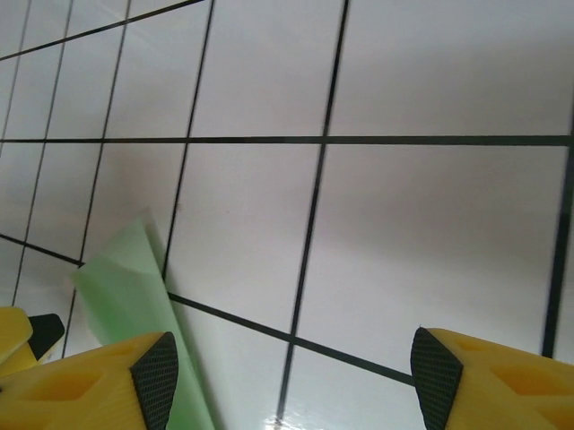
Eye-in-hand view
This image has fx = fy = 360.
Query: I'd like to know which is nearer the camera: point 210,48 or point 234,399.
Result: Point 234,399.
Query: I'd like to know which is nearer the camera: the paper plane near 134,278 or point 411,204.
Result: Point 411,204.
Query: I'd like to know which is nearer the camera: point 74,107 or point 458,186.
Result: Point 458,186.
